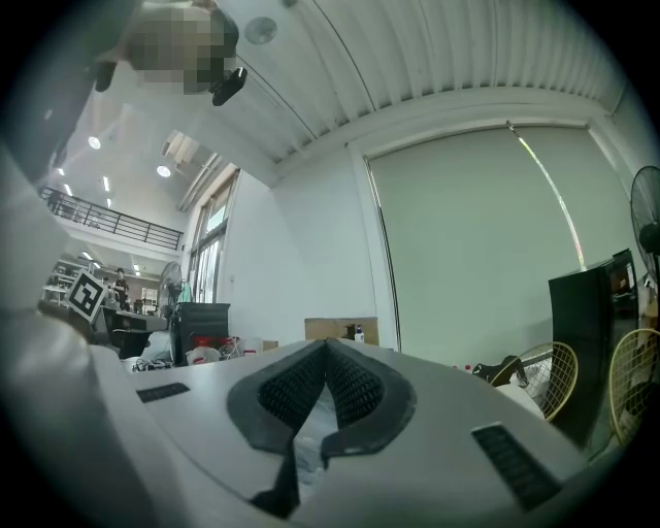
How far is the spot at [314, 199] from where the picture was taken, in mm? 1478 millimeters.
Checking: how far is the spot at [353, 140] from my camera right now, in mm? About 1371 millimeters from the camera.
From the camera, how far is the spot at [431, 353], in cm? It's roughly 89.7 centimeters from the lens.
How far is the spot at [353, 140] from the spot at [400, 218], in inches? Best guess: 38.4 inches.
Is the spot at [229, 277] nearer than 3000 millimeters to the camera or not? yes
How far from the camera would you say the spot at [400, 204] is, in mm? I'd estimate 1207 millimeters.
